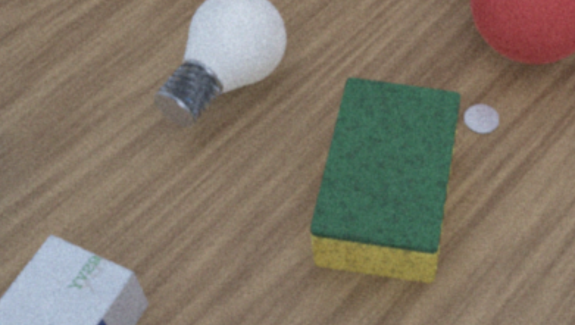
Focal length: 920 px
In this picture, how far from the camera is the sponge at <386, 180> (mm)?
436 mm.

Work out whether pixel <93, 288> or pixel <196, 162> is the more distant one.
Pixel <196, 162>.

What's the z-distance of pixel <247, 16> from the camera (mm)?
482 mm.

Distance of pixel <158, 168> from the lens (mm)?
495 mm.

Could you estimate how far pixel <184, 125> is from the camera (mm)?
488 mm.

